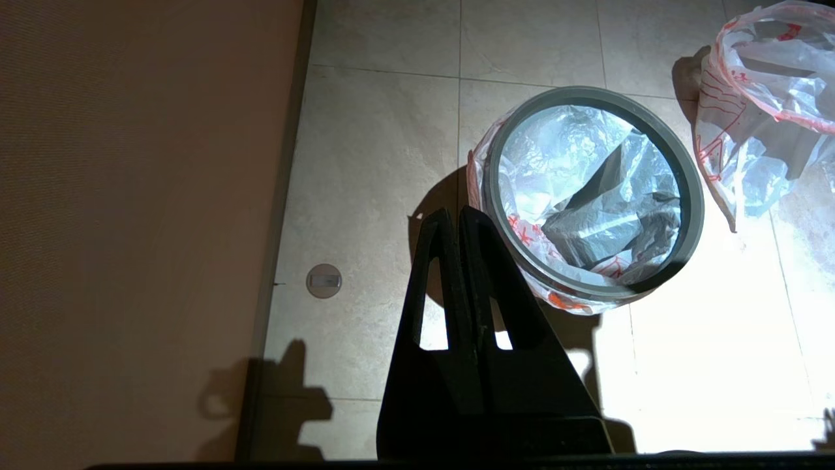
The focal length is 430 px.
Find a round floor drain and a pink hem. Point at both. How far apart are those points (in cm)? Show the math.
Round floor drain: pixel (324, 281), depth ≈ 70.2 cm
Pink hem: pixel (779, 116), depth ≈ 69.9 cm
Gap in the image plane ≈ 80.5 cm
Depth gap = 70.2 − 69.9 = 0.3 cm
Distance = √(gap in the image plane² + depth gap²) = √(80.5² + 0.3²) = 80.5 cm
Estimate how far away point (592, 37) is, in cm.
91.8
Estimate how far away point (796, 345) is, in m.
0.731
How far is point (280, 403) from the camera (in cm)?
63.9
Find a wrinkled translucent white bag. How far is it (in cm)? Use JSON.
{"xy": [568, 151], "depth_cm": 54.0}
